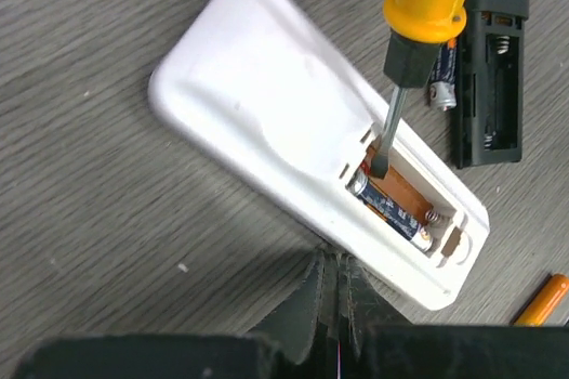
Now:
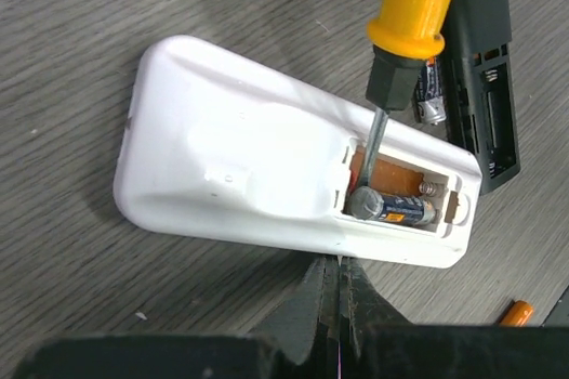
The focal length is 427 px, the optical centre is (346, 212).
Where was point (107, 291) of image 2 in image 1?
[152, 243]
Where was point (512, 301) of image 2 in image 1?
[549, 275]
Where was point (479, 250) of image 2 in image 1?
[512, 220]
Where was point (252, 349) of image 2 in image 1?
on the gripper
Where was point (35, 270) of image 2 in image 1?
[89, 219]
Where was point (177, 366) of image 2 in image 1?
on the gripper
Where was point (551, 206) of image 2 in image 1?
out of view
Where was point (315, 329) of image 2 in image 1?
on the gripper
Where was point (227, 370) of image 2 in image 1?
on the gripper
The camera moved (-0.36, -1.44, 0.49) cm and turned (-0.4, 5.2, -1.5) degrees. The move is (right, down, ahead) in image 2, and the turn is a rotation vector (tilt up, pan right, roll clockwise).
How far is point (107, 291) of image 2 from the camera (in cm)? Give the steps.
Match in image 1: (152, 243)
Lens distortion: small
Without the rotation = (152, 243) rotated by (0.4, -5.2, 1.5) degrees = (102, 236)
Parallax in y = 236 - 291 = -55 px
Pixels from centre = 236 - 212 = 24 px
Depth = (focal length × move down - pixels from centre × move ahead) / parallax = (427 × (-1.44) - 24 × 0.49) / (-55) = (-614.88 - 11.76) / (-55) = -626.64 / (-55) = 11.4 cm
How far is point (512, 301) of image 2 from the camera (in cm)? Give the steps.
Match in image 1: (549, 275)
Lens distortion: small
Without the rotation = (549, 275) rotated by (0.4, -5.2, 1.5) degrees = (502, 274)
Parallax in y = 274 - 301 = -27 px
Pixels from centre = 274 - 212 = 62 px
Depth = (focal length × move down - pixels from centre × move ahead) / parallax = (427 × (-1.44) - 62 × 0.49) / (-27) = (-614.88 - 30.38) / (-27) = -645.26 / (-27) = 23.9 cm
